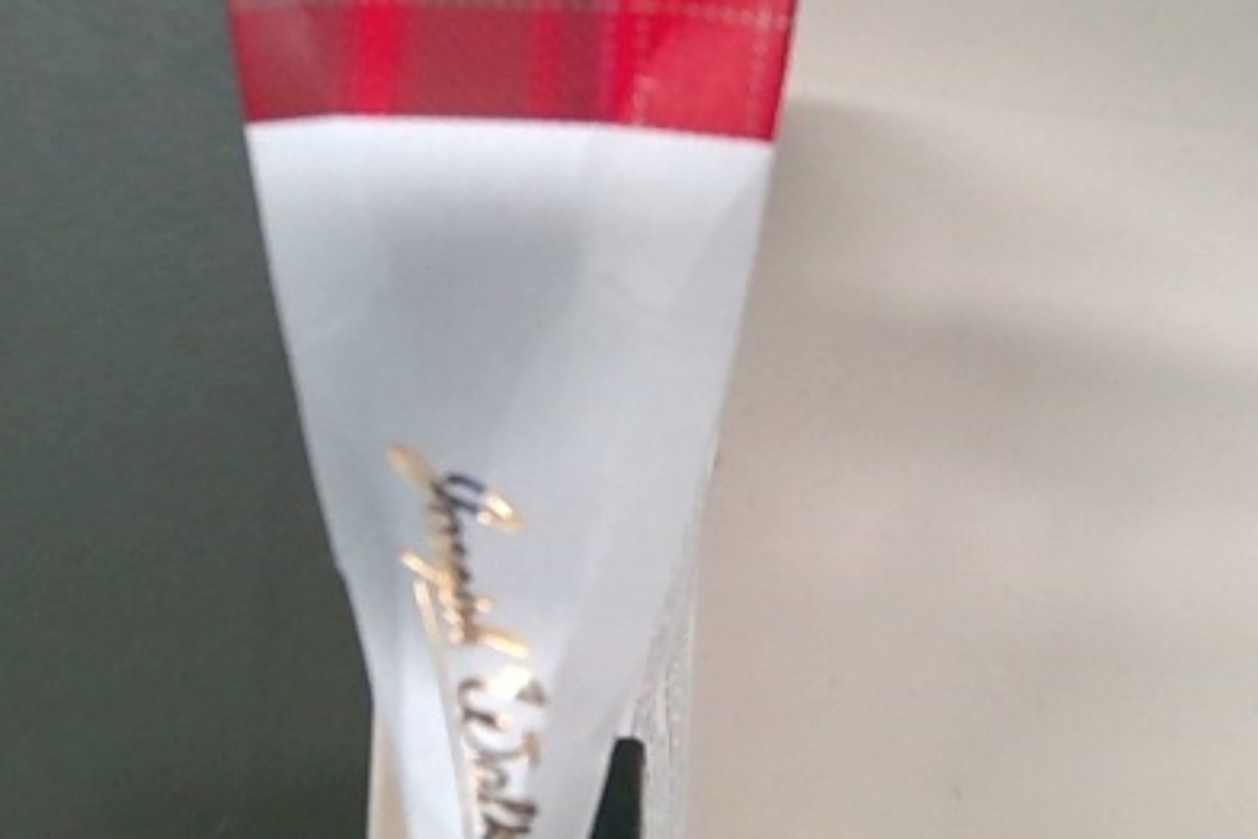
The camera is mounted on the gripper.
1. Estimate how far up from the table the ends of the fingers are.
The tips are 11.8 centimetres up.
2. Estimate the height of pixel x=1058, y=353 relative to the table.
It's 0.0 centimetres up.
